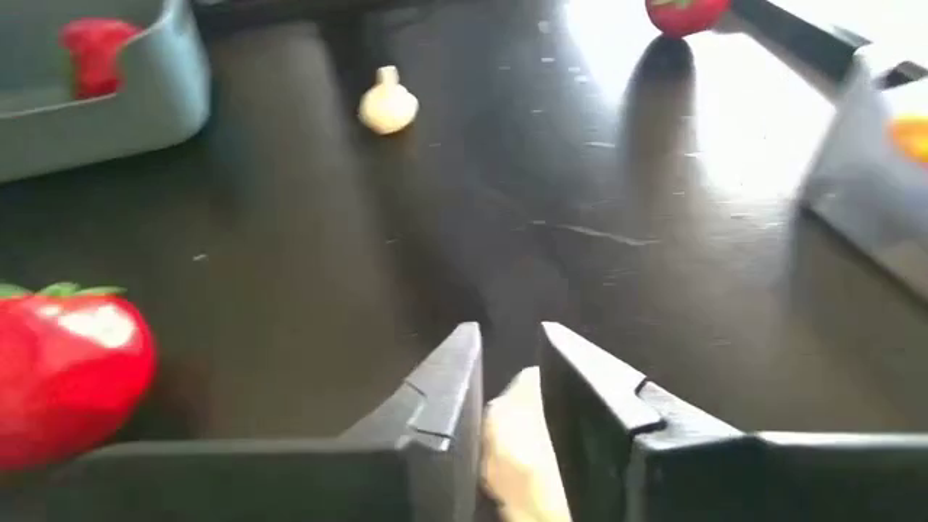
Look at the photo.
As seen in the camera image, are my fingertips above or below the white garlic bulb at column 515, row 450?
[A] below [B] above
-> B
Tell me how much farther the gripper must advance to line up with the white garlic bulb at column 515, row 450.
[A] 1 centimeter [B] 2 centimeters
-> B
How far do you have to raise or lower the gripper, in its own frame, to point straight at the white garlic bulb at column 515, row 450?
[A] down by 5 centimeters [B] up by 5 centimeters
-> A
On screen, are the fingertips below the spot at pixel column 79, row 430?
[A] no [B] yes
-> A
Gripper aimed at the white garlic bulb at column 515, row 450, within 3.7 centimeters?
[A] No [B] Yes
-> A
